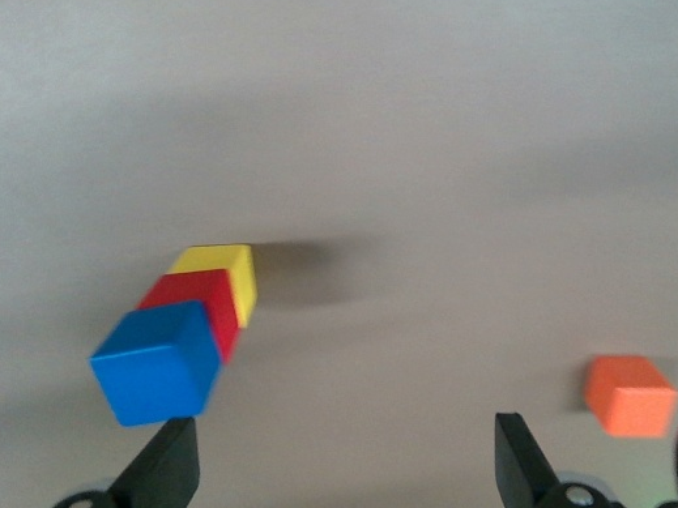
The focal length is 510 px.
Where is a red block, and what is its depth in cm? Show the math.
Pixel: (209, 287)
Edge pixels: (161, 277), (237, 324)
Apparent span = √((237 - 161)² + (324 - 277)²) = 89 px
Actual span ≈ 6.1 cm
Depth = focal length × actual span / apparent span = 510 × 6.1 / 89 = 35.0 cm
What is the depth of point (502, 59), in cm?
35.8
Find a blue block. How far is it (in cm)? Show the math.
Pixel: (157, 363)
Edge pixels: (95, 375), (217, 353)
Apparent span = √((217 - 95)² + (375 - 353)²) = 124 px
Actual span ≈ 6.7 cm
Depth = focal length × actual span / apparent span = 510 × 6.7 / 124 = 27.6 cm
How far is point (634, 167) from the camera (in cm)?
39.2
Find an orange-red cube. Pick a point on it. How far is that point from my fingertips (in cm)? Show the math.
Where the fingertips would meet: pixel (346, 422), depth ≈ 16.4 cm
Orange-red cube: pixel (630, 396), depth ≈ 41.8 cm
Ahead = object depth - fingertip depth = 41.8 - 16.4 = 25.4 cm
Right of the fingertips ≈ 21.9 cm
Down from the fingertips ≈ 7.2 cm
Straight-line distance = √(ahead² + right² + down²) = √(25.4² + 21.9² + 7.2²) = 34.3 cm
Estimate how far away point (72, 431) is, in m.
0.465
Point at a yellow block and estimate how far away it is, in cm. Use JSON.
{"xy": [233, 259], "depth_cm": 37.6}
